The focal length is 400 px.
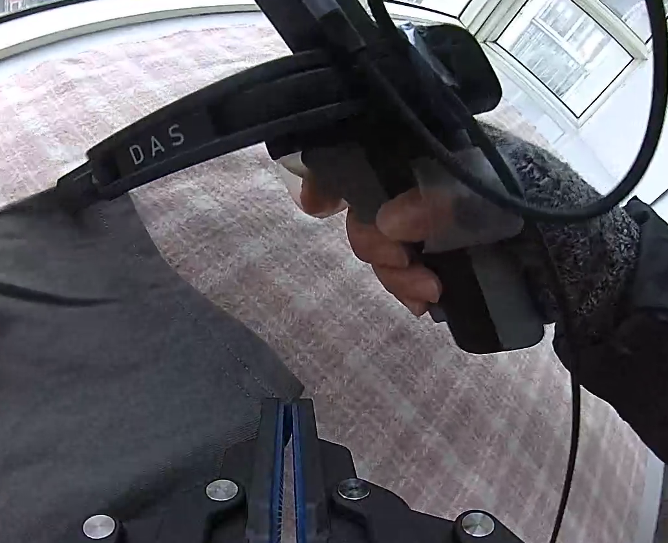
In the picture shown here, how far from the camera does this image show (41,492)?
109 millimetres

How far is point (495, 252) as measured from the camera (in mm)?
146

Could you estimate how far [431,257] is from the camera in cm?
15.6

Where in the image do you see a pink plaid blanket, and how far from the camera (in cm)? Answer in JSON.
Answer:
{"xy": [361, 385], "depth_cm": 22.4}

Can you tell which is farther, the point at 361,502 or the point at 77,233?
the point at 77,233

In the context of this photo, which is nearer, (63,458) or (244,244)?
(63,458)

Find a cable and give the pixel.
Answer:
(573, 449)

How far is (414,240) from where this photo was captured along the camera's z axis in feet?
0.488

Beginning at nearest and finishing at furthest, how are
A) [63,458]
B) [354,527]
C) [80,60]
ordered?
[354,527]
[63,458]
[80,60]

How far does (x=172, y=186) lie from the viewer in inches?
9.42

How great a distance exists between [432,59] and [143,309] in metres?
0.173

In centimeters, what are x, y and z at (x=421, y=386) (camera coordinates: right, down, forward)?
(5.7, 7.2, 24.3)

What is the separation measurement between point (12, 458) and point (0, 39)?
0.354m

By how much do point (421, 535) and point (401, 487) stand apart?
15.2 centimetres

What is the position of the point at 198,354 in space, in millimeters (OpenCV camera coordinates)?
(-65, 40, 182)

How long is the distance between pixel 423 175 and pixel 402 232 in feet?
0.076

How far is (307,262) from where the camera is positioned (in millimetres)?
255

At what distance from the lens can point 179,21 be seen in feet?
1.158

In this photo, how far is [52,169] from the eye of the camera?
203mm

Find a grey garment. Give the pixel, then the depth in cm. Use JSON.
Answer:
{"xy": [5, 385], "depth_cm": 12.5}
